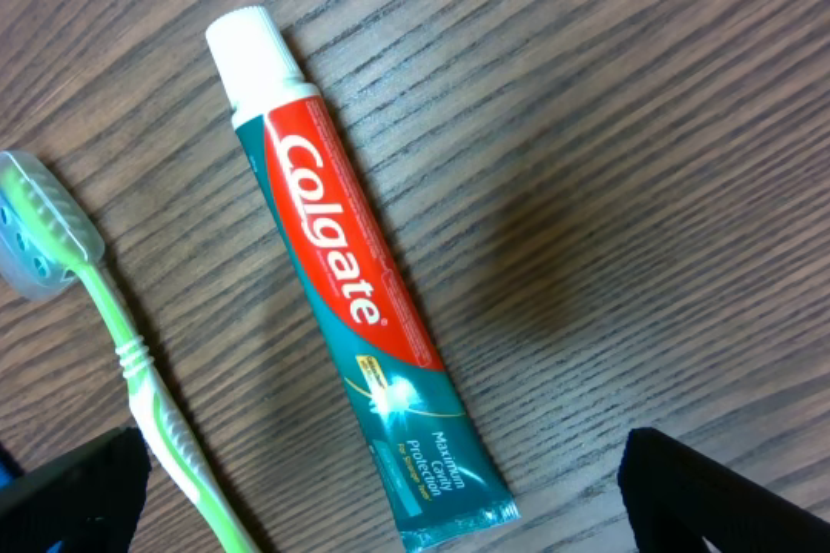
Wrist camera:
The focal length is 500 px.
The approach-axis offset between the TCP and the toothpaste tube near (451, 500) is 1.0 in.
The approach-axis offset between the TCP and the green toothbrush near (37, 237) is 1.9 in.
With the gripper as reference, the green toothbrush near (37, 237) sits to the left.
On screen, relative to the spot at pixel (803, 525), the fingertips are higher.
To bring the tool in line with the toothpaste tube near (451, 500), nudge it right.
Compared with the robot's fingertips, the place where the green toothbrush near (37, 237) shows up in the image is higher.
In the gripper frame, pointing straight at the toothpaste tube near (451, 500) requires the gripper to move down.
